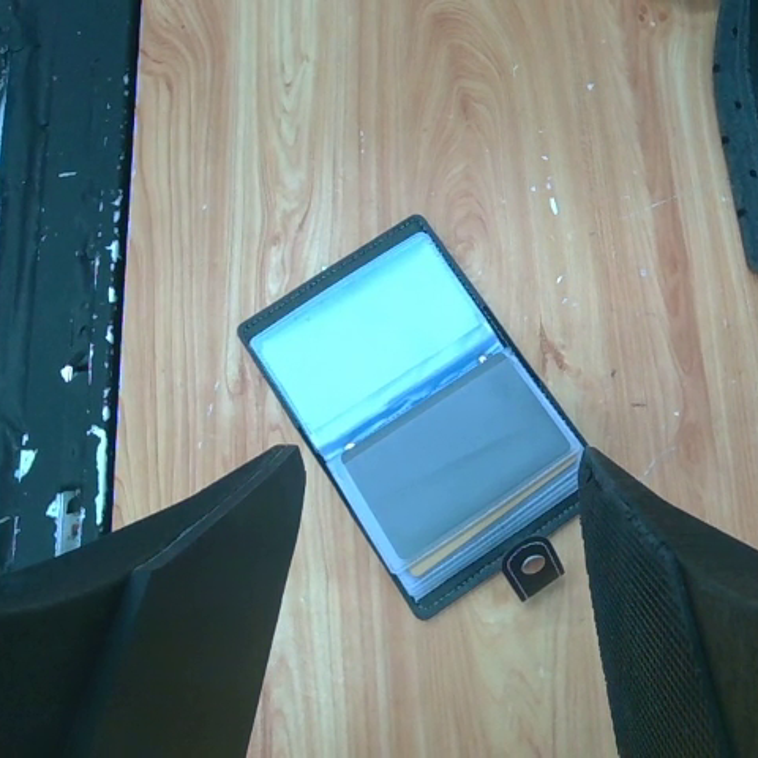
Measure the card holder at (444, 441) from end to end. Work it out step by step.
Real size ≈ 15.3 cm
Edges: (330, 267), (513, 549)
Apparent size = √((513 − 330)² + (549 − 267)²) = 336 px
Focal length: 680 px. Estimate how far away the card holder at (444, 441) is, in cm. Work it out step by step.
Depth = focal length × real size / apparent size = 680 × 15.3 / 336 = 31.0 cm
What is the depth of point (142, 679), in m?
0.078
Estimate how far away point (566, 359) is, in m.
0.315
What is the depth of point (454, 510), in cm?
28.3
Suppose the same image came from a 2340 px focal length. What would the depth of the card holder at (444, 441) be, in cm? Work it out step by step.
Depth = focal length × real size / apparent size = 2340 × 15.3 / 336 = 106.6 cm
